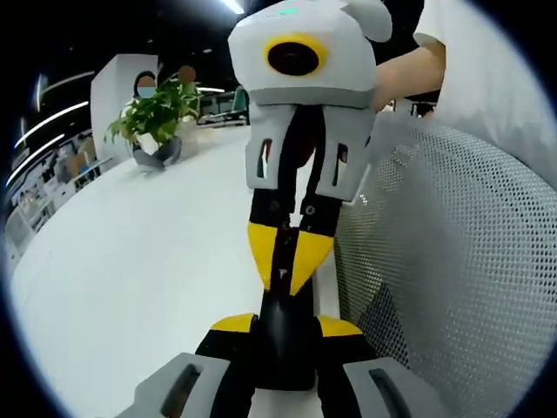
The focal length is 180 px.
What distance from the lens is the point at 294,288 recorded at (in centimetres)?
11.9

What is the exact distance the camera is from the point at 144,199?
286 millimetres

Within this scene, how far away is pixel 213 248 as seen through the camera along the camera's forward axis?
0.18 m

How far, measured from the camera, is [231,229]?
21.2 centimetres

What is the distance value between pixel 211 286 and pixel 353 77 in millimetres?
180

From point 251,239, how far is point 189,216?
16.6cm

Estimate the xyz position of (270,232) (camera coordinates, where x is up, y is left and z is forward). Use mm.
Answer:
(-5, 11, 116)

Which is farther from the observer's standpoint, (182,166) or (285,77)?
(182,166)

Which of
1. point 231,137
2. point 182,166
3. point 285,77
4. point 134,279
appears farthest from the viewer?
point 231,137

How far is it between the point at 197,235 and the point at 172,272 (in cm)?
5.9

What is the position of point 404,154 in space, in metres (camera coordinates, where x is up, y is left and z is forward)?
(0.074, -0.125, 0.159)

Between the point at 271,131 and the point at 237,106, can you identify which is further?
the point at 237,106

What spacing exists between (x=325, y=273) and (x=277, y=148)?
111 millimetres

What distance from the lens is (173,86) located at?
40.6cm

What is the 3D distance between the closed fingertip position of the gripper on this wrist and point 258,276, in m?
0.04

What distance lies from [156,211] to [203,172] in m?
0.17

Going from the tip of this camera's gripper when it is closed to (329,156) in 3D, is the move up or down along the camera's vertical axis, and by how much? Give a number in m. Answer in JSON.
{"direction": "up", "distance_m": 0.089}

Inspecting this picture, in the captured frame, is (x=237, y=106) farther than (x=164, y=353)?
Yes

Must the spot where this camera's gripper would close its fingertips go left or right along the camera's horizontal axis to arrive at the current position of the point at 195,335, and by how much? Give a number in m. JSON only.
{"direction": "left", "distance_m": 0.067}

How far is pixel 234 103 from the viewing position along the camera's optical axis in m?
1.30

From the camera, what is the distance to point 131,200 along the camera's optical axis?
285mm

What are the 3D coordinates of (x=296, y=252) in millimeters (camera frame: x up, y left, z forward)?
(-18, -5, 115)

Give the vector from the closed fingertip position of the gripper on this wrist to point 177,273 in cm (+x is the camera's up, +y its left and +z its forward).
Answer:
(0.2, 10.7, 3.0)

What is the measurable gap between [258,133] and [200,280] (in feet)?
0.44

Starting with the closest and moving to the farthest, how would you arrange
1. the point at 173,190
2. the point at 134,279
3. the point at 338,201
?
the point at 338,201 < the point at 134,279 < the point at 173,190

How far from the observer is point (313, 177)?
10.8cm

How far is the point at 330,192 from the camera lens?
0.338ft
